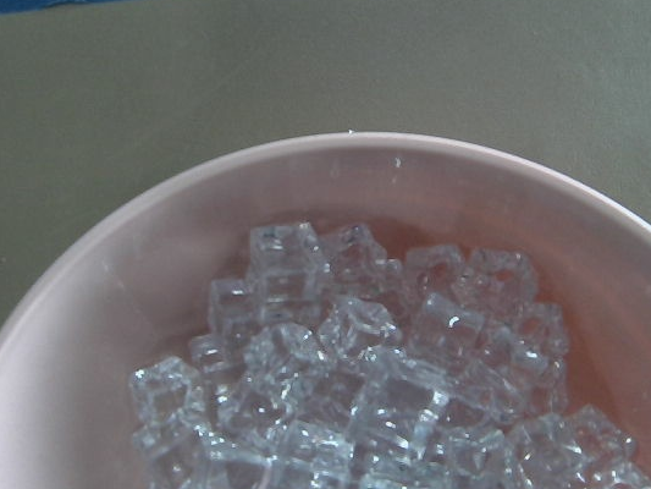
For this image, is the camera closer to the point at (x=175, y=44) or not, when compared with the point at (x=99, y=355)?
no
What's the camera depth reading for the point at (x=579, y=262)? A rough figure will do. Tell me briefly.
6 in from the camera.
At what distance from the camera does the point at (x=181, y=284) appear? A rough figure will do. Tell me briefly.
Approximately 7 in.
